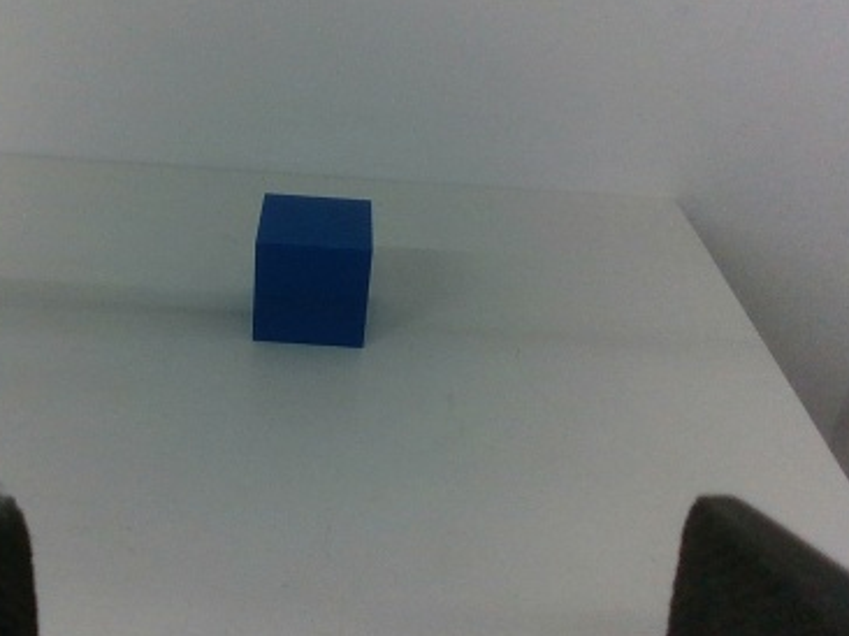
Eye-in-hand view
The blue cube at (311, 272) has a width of 5.0 centimeters.
